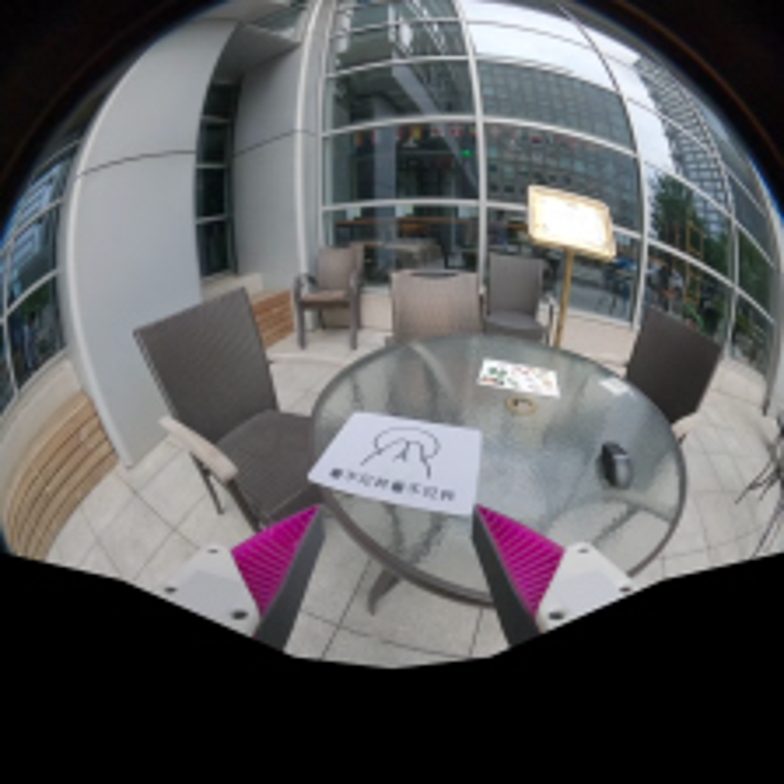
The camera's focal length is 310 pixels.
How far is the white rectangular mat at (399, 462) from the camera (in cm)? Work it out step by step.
Actual size ≈ 26.4 cm
Edge pixels: (327, 451), (476, 474)
Size in the image = √((476 - 327)² + (474 - 451)²) = 151 px
Depth = focal length · actual size / size in the image = 310 · 26.4 / 151 = 54.2 cm
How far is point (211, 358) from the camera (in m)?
1.02
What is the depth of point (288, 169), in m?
2.58
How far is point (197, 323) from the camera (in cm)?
96.1
